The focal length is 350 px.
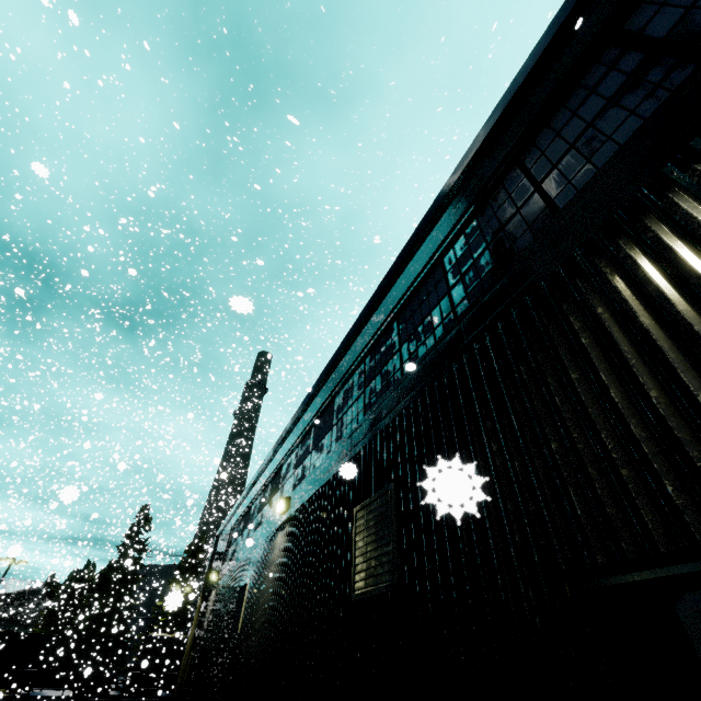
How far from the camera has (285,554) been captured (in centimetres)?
690

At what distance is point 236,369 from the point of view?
8680 millimetres

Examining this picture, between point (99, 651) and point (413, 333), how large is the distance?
47685mm

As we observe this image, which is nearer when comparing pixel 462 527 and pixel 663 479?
pixel 663 479

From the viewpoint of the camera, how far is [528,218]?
351 centimetres

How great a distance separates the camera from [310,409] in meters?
8.73

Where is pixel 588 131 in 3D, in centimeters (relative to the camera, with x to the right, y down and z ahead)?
(212, -195, 312)

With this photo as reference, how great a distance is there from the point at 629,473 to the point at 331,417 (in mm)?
5934

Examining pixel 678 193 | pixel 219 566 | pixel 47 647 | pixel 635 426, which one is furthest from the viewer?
pixel 47 647

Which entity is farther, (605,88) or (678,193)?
(605,88)

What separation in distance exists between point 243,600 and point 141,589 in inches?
2179

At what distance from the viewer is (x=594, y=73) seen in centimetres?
329

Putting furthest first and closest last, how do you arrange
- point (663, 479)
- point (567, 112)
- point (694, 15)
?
point (567, 112) → point (694, 15) → point (663, 479)

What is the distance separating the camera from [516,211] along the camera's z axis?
373 cm

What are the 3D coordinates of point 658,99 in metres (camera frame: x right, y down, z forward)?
(2.26, -1.84, 2.57)

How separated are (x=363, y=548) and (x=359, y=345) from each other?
11.6 feet

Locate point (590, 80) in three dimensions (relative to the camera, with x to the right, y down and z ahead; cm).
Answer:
(227, -255, 330)

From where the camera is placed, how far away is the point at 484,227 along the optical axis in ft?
13.8

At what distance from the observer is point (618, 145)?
2.78m

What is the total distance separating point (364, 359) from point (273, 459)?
6.21 m

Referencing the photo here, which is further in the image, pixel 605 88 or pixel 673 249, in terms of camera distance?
pixel 605 88

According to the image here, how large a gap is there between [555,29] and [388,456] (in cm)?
497

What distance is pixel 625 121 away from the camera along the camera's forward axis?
2.78 metres
